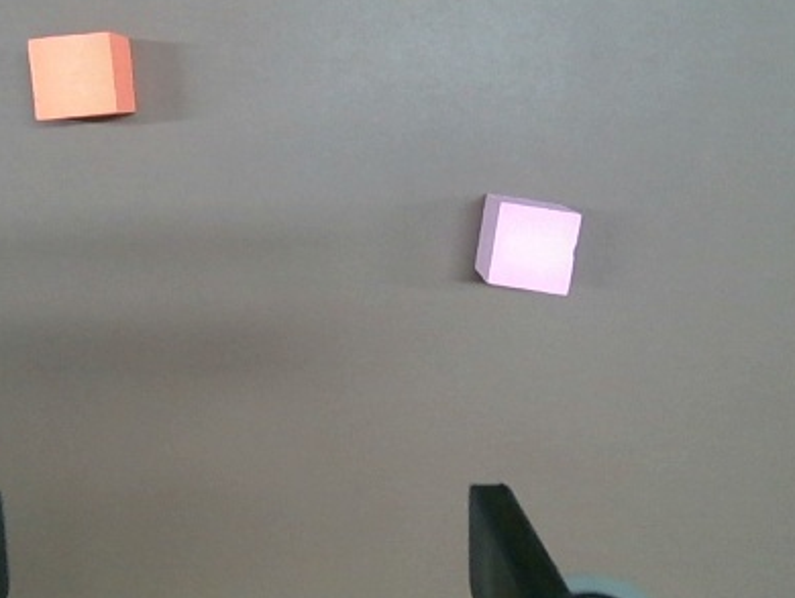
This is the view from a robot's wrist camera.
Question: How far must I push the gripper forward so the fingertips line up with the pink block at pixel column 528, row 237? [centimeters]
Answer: 40.9 centimeters

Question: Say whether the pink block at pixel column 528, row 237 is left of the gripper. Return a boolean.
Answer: false

